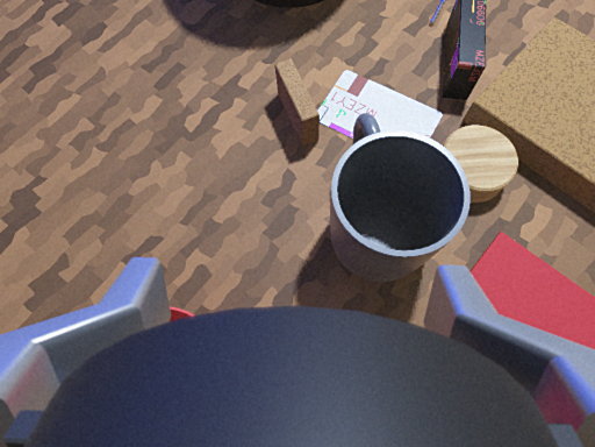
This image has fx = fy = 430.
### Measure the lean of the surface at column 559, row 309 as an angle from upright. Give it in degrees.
90

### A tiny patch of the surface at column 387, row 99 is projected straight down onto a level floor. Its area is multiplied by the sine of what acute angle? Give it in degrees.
90

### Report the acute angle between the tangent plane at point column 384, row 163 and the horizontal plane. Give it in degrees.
88

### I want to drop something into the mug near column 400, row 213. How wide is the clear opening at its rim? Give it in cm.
6.8

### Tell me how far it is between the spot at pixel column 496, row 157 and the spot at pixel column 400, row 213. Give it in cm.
7.5

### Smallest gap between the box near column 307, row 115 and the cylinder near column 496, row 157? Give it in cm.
8.8

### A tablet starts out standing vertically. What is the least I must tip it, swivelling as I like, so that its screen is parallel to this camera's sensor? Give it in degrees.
70

